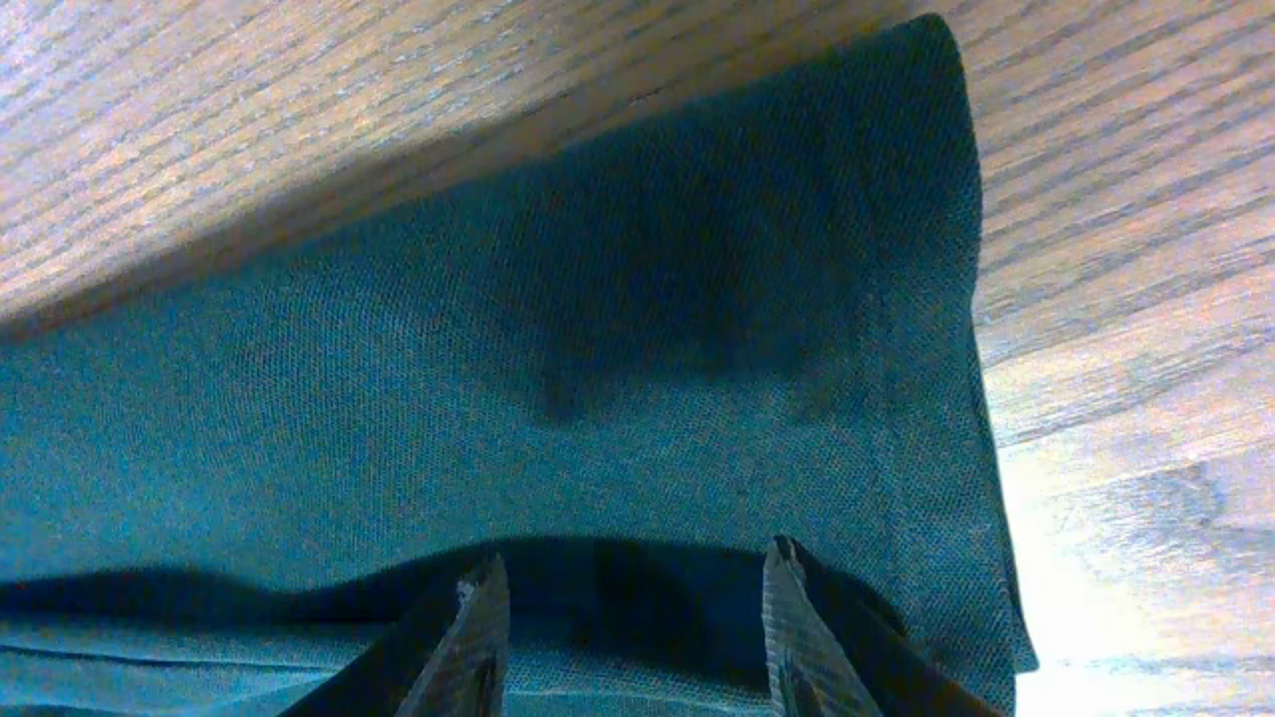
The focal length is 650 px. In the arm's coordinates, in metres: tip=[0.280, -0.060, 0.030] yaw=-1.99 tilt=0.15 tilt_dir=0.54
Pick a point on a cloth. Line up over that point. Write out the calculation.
Cloth: pixel (618, 361)
Spot straight below the gripper: (655, 463)
Error right in the image: about -0.007 m
Error up in the image: about 0.023 m
Image right, in the arm's axes = (cos(yaw), sin(yaw)) = (cos(-1.99), sin(-1.99)) = (-0.407, -0.913)
Image up, in the arm's axes = (-sin(yaw), cos(yaw)) = (0.913, -0.407)
Move = error right * image right + error up * image up = -0.007 * (-0.407, -0.913) + 0.023 * (0.913, -0.407) = (0.024, -0.003) m
Goal = tip + move = (0.280, -0.060) + (0.024, -0.003) = (0.304, -0.063) m
Distance to move = sqrt(0.024^2 + (-0.003)^2) = 0.024 m
Already lined up (within 0.02 m)? 0.024 >= 0.02, so no
